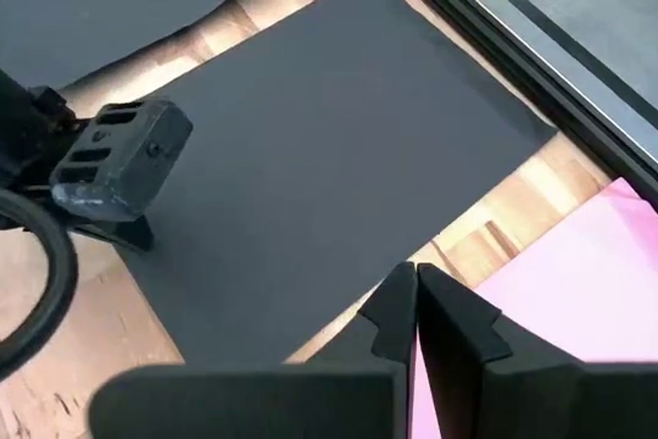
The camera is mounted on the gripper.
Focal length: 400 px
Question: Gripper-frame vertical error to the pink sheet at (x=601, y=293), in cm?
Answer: Down: 8.1 cm.

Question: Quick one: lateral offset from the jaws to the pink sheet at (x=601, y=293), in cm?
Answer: Right: 13.6 cm.

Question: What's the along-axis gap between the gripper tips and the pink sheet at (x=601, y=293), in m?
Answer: 0.129 m.

